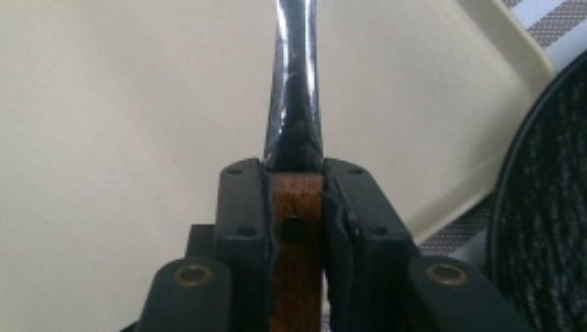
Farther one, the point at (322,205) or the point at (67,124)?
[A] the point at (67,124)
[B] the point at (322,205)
[A]
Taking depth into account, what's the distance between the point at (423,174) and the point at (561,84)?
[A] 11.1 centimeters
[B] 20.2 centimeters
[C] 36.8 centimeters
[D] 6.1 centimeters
[D]
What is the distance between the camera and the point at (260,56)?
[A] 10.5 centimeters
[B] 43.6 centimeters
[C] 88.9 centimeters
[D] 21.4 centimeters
[D]
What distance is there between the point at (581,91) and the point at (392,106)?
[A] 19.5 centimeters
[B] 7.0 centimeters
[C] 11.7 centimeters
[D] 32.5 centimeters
[B]
